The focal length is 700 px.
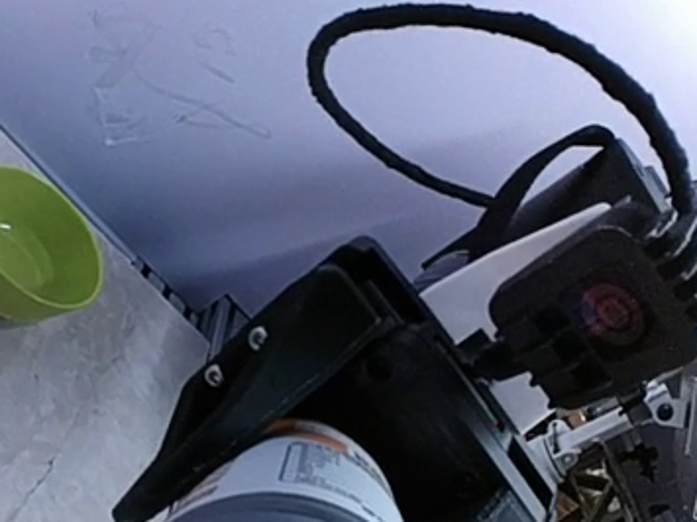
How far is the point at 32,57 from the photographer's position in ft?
1.906

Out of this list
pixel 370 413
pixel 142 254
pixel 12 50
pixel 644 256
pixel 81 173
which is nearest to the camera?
pixel 644 256

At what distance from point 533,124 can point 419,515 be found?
1.700 feet

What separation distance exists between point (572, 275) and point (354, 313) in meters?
0.055

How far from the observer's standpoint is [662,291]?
13.0 centimetres

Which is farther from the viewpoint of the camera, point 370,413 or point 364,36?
point 364,36

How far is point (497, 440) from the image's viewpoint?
0.597 feet

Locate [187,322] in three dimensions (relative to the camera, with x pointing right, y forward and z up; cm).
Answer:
(-14.6, 61.9, -5.6)

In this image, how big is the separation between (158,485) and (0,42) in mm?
573

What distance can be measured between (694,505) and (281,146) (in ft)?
1.872

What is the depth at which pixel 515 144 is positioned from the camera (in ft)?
2.106

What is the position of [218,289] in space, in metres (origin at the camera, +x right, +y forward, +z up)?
(-0.133, 0.706, -0.029)

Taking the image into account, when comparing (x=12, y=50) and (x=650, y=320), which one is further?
(x=12, y=50)

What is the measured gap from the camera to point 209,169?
25.35 inches

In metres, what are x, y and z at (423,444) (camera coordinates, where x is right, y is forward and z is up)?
(0.020, 0.178, -0.048)

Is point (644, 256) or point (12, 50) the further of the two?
point (12, 50)

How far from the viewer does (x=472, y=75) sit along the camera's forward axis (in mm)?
610

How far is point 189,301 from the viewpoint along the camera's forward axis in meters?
0.711

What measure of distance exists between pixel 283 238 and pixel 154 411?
0.239 metres

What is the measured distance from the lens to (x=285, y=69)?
0.603 metres

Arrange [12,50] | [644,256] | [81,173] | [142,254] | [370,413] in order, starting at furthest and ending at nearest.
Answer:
1. [142,254]
2. [81,173]
3. [12,50]
4. [370,413]
5. [644,256]

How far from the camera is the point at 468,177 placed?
656 mm

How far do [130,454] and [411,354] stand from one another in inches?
13.40
